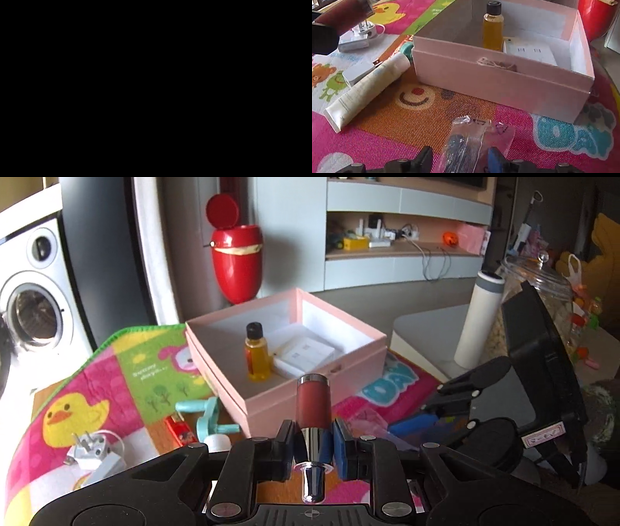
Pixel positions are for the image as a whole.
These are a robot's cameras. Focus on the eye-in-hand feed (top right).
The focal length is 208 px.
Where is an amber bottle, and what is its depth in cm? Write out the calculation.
Position in the image: (493, 27)
Endpoints: (482, 25), (503, 26)
Size in pixels = √((503 - 482)² + (26 - 25)²) = 21 px
Real size ≈ 2.8 cm
Depth = focal length × real size / size in pixels = 208 × 2.8 / 21 = 27.7 cm
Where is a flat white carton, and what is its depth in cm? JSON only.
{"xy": [533, 53], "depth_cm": 25.9}
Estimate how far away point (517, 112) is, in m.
0.228
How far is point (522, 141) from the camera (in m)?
0.203
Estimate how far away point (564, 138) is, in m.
0.201
